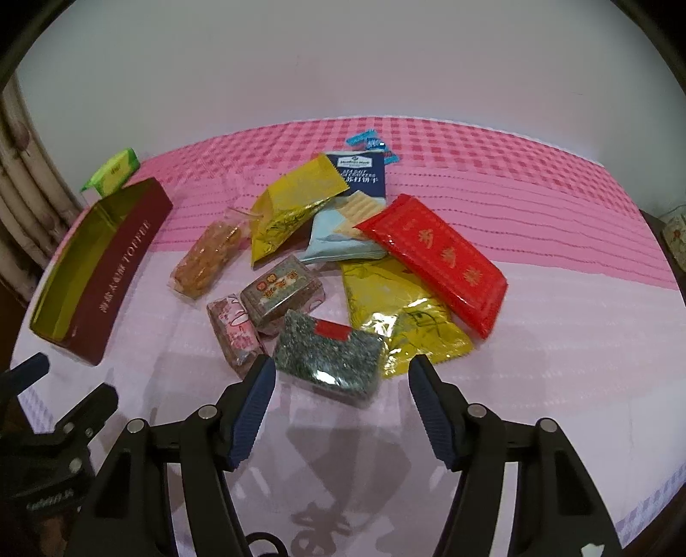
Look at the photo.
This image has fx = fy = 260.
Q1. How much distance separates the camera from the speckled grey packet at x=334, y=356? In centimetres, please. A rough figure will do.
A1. 13 centimetres.

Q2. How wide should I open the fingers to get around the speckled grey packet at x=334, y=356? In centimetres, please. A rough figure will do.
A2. 3 centimetres.

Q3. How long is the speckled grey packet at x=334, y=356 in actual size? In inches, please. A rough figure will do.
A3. 2 inches.

